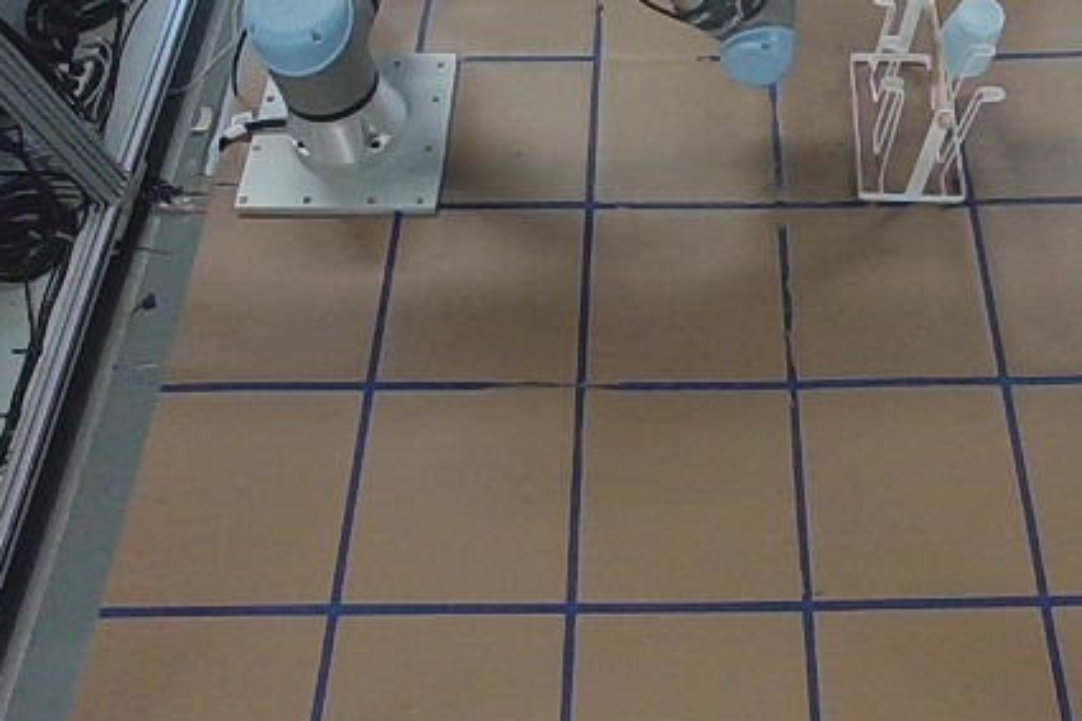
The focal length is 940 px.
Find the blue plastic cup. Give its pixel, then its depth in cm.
(971, 34), 112.1 cm
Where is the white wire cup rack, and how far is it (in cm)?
(905, 146), 120.5 cm
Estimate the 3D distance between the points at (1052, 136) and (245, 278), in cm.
102.9
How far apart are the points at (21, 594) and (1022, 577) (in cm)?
175.5
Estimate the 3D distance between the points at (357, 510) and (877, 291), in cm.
63.1
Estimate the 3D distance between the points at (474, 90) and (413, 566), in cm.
62.2
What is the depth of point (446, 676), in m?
0.916
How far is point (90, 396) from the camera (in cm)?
192.0
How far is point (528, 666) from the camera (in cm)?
91.9
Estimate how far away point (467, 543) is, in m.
0.979
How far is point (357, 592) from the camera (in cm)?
95.4
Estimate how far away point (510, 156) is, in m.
1.221
